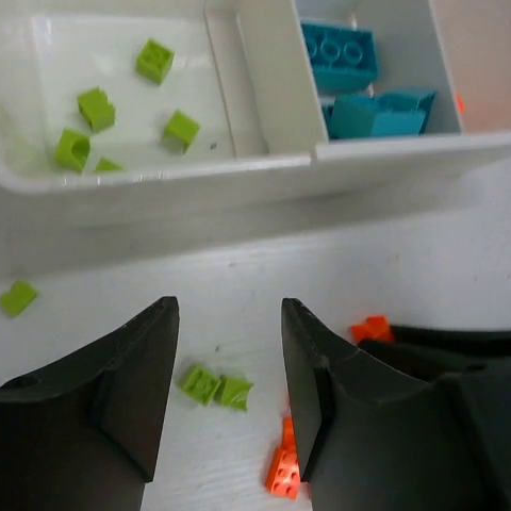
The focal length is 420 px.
Is the lime green lego at (155, 59) further left than the gripper is? Reply YES or NO. YES
Is the lime green brick at (72, 149) less than 5 centimetres away from the gripper tips or not? Reply YES or NO. NO
Would moving the gripper 9 centimetres in its pointing direction leave it still before the lime green lego at (155, 59)? Reply YES or NO. YES
